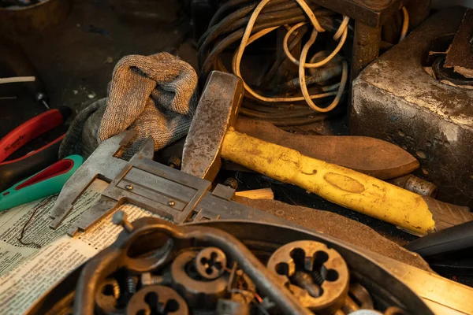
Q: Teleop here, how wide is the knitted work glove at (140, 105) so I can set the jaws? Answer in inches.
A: 3.9
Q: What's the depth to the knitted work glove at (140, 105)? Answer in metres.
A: 0.868
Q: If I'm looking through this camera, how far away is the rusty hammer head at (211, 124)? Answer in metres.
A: 0.838
